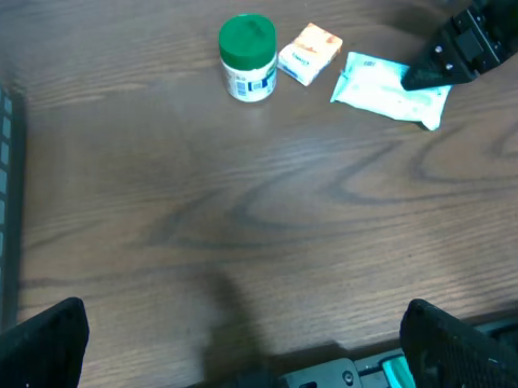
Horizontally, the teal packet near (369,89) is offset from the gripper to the right.
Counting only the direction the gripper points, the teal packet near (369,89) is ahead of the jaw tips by 374 millimeters.
